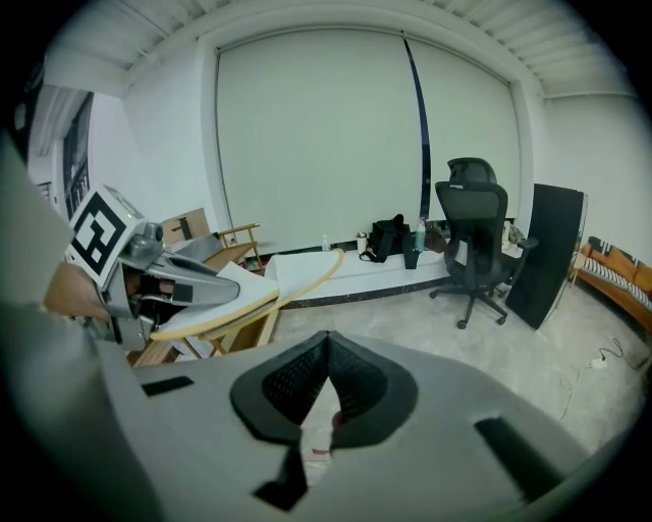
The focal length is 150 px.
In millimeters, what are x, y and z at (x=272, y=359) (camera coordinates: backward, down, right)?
(-65, 52, -28)

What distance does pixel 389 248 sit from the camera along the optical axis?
1.083 metres

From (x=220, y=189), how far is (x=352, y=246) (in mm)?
1258

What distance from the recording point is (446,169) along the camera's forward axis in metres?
1.118

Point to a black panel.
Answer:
(546, 256)

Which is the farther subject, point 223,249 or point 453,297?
point 453,297

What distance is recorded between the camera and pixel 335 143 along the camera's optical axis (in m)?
1.041

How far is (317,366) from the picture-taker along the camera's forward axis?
0.279ft

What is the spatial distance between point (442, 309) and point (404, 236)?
0.713 metres

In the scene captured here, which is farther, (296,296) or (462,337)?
(462,337)

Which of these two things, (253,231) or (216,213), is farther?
(253,231)

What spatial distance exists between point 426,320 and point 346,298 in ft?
2.245

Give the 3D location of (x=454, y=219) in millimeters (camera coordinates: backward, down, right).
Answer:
(-868, -237, 867)

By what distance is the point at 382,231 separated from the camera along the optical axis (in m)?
1.163

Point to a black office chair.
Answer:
(474, 235)

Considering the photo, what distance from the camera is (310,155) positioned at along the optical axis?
106.1 cm

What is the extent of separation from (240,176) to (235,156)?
17.7cm

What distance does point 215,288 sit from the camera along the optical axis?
14.1cm

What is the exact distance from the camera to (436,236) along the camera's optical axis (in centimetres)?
118.4
